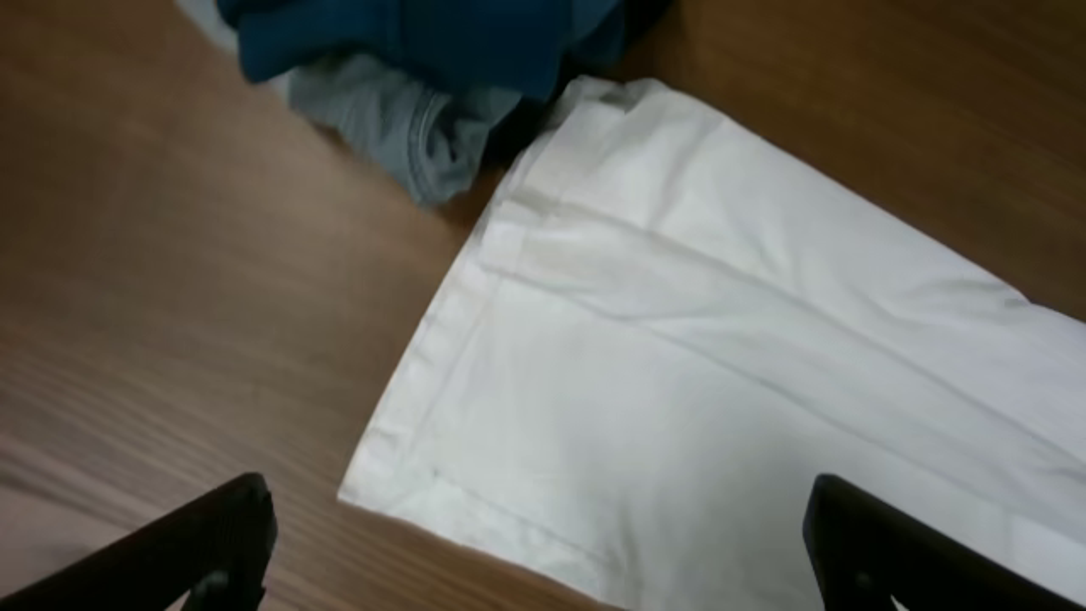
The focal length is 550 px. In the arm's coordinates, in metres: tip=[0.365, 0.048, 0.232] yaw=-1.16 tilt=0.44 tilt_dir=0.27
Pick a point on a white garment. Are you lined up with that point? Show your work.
White garment: at (703, 338)
Where the gripper would land: (513, 354)
Gap right in the image ≈ 0.120 m
Gap up in the image ≈ 0.011 m
Image right, in the arm's axes = (cos(yaw), sin(yaw)) = (cos(-1.16), sin(-1.16)) = (0.399, -0.917)
Image up, in the arm's axes = (-sin(yaw), cos(yaw)) = (0.917, 0.399)
Move = gap right × image right + gap up × image up = 0.120 × (0.399, -0.917) + 0.011 × (0.917, 0.399) = (0.058, -0.106) m
New position = tip + move = (0.365, 0.048) + (0.058, -0.106) = (0.423, -0.058) m
Distance to move = √(0.058² + (-0.106)²) = 0.121 m
Lined up (within 0.02 m)? 0.121 ≥ 0.02, so no
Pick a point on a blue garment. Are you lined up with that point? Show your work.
Blue garment: at (465, 43)
Where the gripper would land: (513, 354)
Gap right in the image ≈ -0.023 m
Gap up in the image ≈ 0.139 m
Image right, in the arm's axes = (cos(yaw), sin(yaw)) = (cos(-1.16), sin(-1.16)) = (0.399, -0.917)
Image up, in the arm's axes = (-sin(yaw), cos(yaw)) = (0.917, 0.399)
Move = gap right × image right + gap up × image up = -0.023 × (0.399, -0.917) + 0.139 × (0.917, 0.399) = (0.118, 0.077) m
New position = tip + move = (0.365, 0.048) + (0.118, 0.077) = (0.483, 0.125) m
Distance to move = √(0.118² + 0.077²) = 0.141 m
Lined up (within 0.02 m)? 0.141 ≥ 0.02, so no
